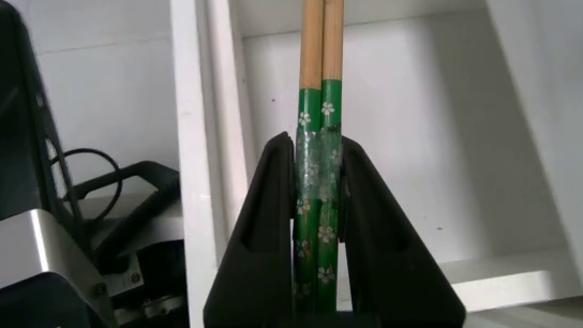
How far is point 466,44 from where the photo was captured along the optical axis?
39.9 centimetres

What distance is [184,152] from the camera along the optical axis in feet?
0.667

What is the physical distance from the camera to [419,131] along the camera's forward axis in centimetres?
38.1

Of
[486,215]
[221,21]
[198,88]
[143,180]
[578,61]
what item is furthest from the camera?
[143,180]

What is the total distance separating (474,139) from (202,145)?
11.93 inches

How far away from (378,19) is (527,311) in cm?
32.4

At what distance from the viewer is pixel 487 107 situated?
383 mm

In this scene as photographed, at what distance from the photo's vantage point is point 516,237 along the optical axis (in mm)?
354

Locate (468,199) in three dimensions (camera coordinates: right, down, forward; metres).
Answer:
(0.183, 0.038, 0.363)

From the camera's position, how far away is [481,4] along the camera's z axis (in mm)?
403

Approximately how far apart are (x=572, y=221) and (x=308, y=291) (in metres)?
0.156

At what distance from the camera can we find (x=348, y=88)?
15.53 inches

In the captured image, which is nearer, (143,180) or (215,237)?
(215,237)

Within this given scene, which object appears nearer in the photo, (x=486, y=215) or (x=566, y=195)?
(x=566, y=195)

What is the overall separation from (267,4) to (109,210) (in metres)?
0.359

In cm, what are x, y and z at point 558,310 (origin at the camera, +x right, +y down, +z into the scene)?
(16.7, 9.2, 22.1)

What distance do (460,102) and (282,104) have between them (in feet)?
0.649

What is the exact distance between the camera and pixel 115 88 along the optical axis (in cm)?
82.2

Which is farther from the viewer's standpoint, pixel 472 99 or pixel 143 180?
pixel 143 180

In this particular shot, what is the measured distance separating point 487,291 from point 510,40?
0.497ft

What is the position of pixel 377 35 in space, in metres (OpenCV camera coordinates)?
(0.100, -0.150, 0.408)

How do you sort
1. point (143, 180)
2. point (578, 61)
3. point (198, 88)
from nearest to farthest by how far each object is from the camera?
point (578, 61) < point (198, 88) < point (143, 180)

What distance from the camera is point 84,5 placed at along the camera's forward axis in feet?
2.905
